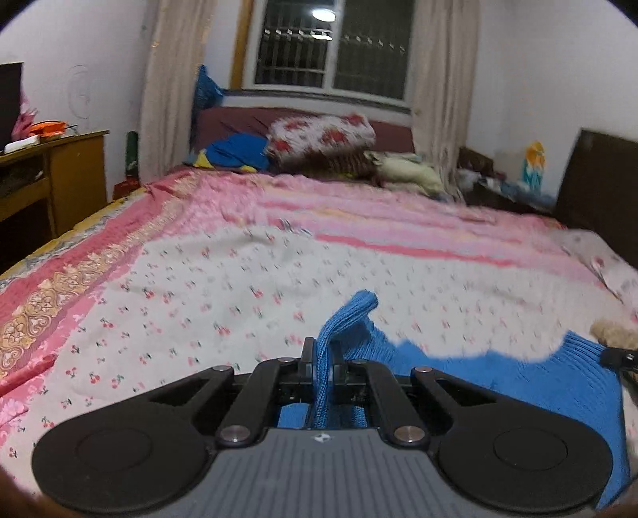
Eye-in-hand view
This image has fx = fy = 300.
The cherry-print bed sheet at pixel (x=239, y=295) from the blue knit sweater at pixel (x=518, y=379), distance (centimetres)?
35.6
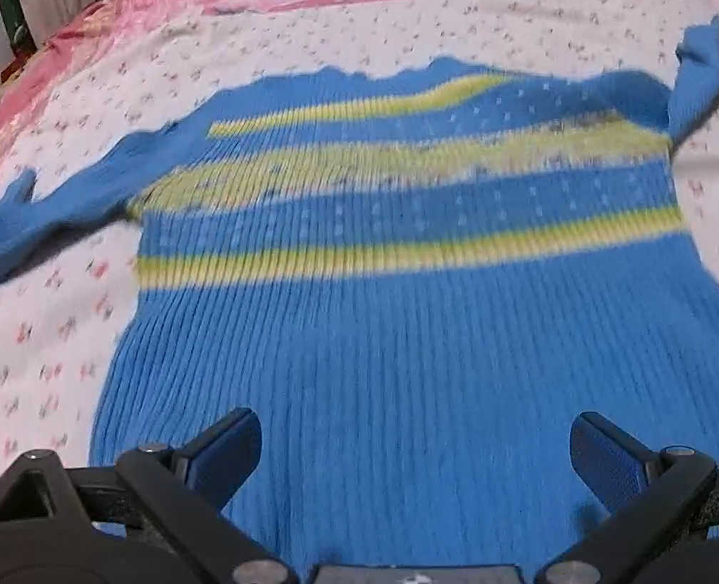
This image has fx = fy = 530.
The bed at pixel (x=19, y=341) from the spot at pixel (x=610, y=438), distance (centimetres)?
35.2
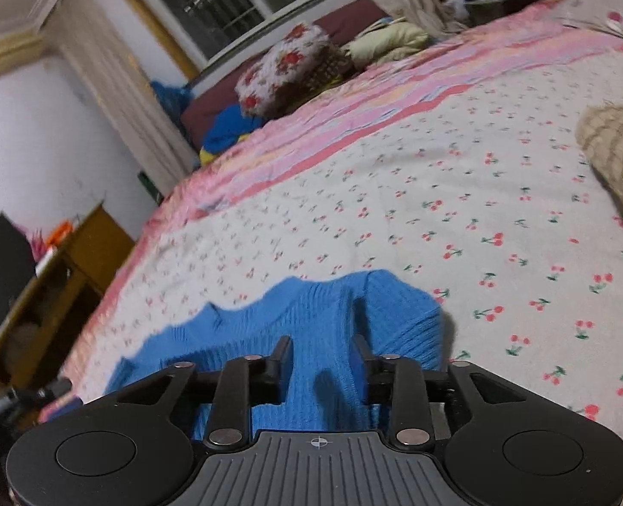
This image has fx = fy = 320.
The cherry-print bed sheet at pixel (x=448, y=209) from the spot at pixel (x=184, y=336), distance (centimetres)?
30.5
